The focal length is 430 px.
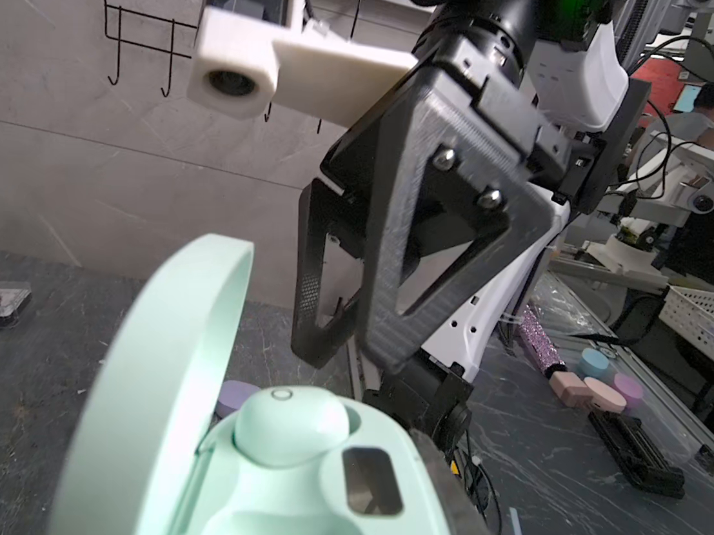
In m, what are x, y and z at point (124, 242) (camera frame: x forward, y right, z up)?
(0.706, -0.403, 0.042)

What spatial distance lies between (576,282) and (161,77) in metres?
1.147

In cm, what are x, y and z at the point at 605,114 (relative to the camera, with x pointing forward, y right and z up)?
(40.4, 22.0, 13.1)

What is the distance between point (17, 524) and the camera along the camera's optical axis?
35.7 centimetres

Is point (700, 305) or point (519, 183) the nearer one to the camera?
point (519, 183)

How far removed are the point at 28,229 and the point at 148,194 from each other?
222 millimetres

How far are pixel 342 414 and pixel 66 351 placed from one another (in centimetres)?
56.3

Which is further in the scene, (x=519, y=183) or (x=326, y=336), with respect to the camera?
(x=326, y=336)

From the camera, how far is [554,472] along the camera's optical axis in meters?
0.602

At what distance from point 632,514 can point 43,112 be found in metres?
0.938

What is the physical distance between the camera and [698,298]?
1.189 meters

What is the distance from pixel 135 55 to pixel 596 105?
0.581 meters

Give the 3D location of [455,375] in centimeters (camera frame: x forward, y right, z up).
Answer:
(43.4, 8.9, -9.2)

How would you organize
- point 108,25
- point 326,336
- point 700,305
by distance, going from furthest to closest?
1. point 700,305
2. point 108,25
3. point 326,336

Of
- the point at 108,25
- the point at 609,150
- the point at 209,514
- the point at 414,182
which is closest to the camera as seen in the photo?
the point at 209,514

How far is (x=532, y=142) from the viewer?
6.27 inches

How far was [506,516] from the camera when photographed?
20.58 inches

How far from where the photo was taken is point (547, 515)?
54.3cm

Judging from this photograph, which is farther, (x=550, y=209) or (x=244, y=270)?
(x=550, y=209)

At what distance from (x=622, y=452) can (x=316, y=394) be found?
0.694 meters

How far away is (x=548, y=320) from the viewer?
93.8 cm

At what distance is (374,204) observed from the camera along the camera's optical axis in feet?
0.474

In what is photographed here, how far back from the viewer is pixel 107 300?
2.000ft
